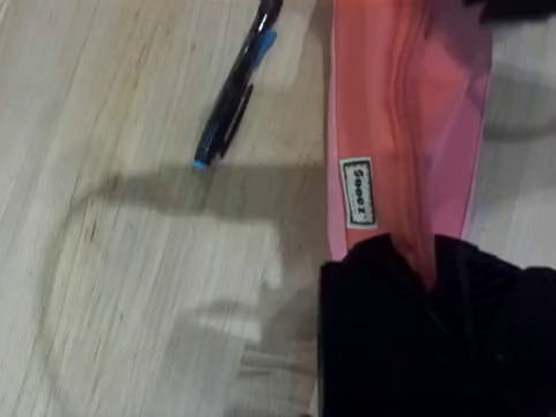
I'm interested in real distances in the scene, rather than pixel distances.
The distance separating the spot at (148, 24) and the spot at (97, 373) is roughly 20.1 cm.
The distance from the camera to the spot at (96, 365) comes out to 24.3 cm.
distance from the spot at (14, 176) to the spot at (133, 236) is roughly 7.3 cm
The spot at (14, 176) lies at roughly 24.7 cm from the camera.
From the viewpoint of this photo, the spot at (133, 236) is 24.7 cm away.
